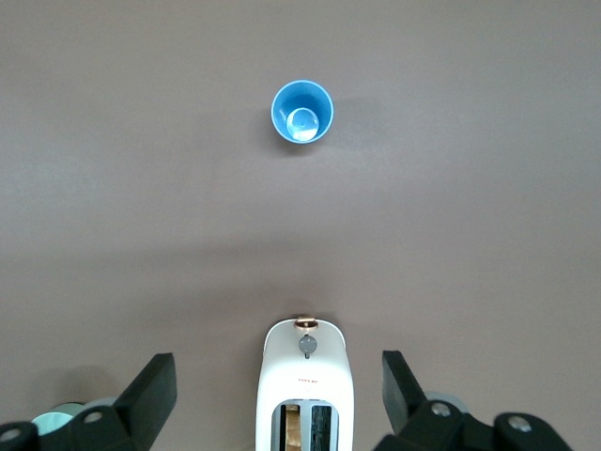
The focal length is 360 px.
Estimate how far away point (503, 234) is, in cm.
60.8
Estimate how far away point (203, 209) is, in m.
0.609
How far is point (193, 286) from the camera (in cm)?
62.5
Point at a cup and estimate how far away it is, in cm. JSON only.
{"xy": [301, 107], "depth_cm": 58.4}
